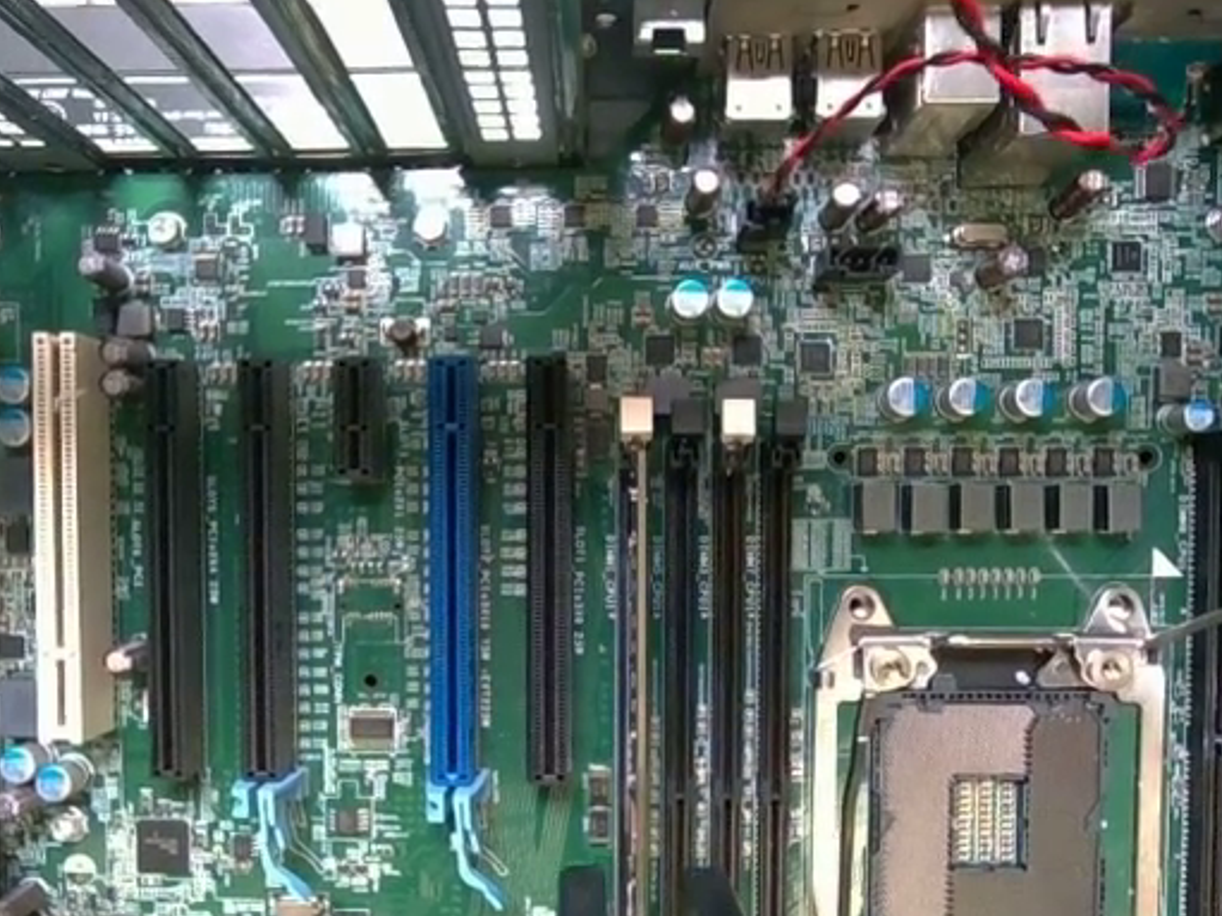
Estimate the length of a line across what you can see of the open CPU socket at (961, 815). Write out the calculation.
True span: about 7.7 cm
Endpoints: (814, 815), (1163, 815)
Span in pixels = 1163 - 814 = 349 px
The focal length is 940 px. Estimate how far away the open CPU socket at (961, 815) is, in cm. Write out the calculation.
Depth = focal length * true span / span in pixels = 940 * 7.7 / 349 = 20.7 cm
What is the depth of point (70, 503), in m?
0.194
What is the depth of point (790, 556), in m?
0.205
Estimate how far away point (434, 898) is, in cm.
21.0
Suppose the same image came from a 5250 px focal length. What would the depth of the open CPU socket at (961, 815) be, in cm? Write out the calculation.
Depth = focal length * true span / span in pixels = 5250 * 7.7 / 349 = 115.8 cm
